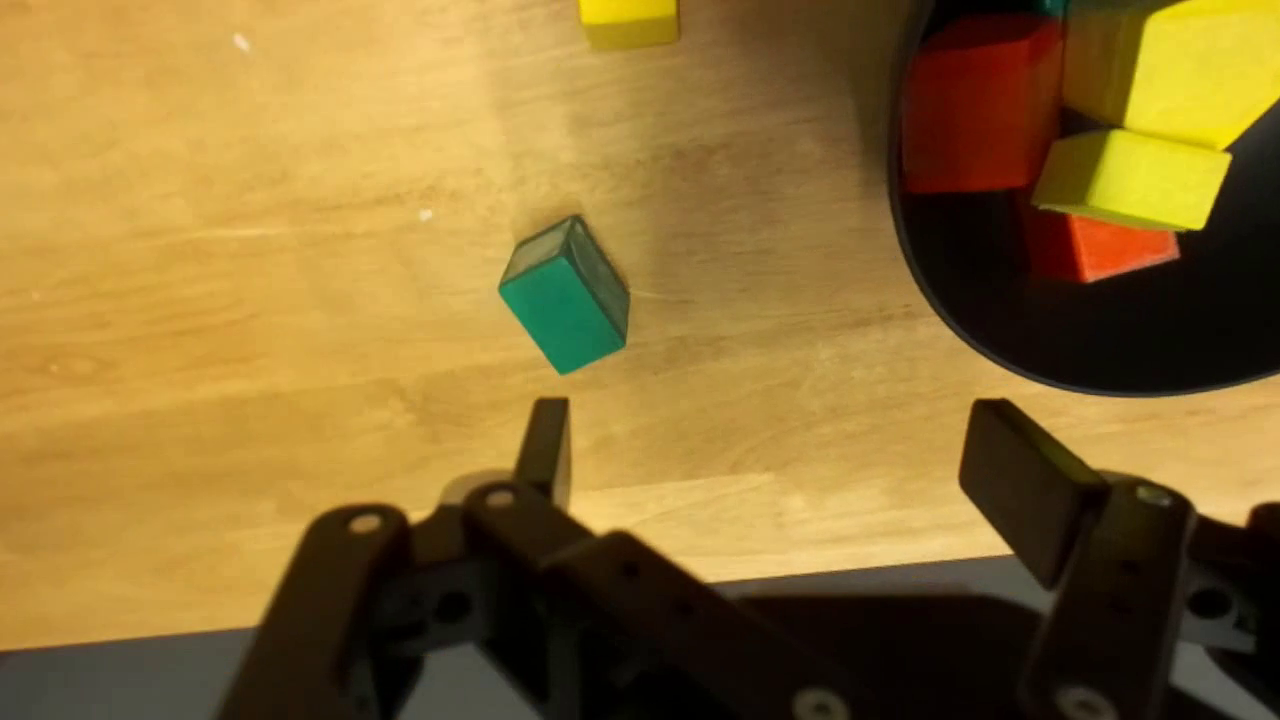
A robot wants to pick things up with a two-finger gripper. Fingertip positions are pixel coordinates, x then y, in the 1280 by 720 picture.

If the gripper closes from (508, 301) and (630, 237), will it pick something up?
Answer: Yes

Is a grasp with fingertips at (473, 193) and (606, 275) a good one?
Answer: No

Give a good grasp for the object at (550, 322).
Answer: [[494, 305], [652, 240]]

